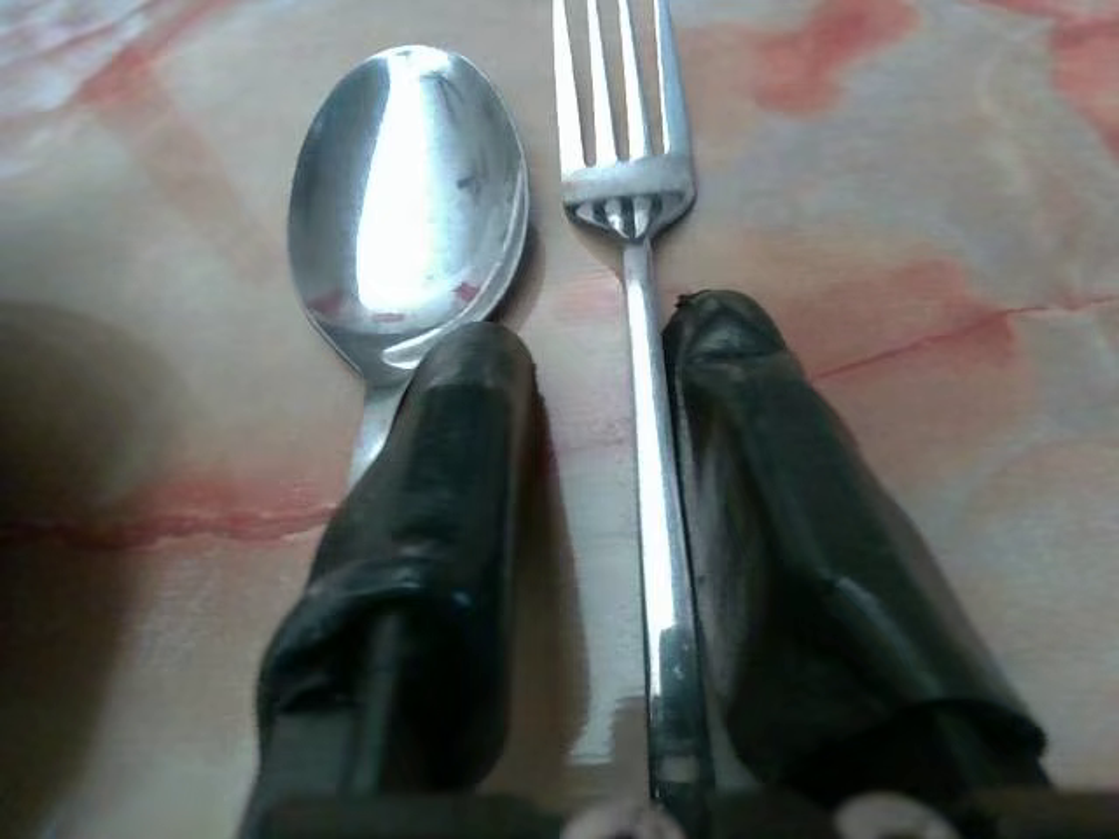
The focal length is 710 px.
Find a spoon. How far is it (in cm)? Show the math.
Location: (411, 194)
Edge pixels: (295, 286), (528, 217)
Apparent span = sqrt((528 - 295)^2 + (286 - 217)^2) = 243 px
True span: about 3.9 cm
Depth = focal length * true span / apparent span = 710 * 3.9 / 243 = 11.4 cm
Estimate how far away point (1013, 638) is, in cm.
8.2
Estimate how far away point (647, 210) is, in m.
0.117
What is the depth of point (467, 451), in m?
0.075
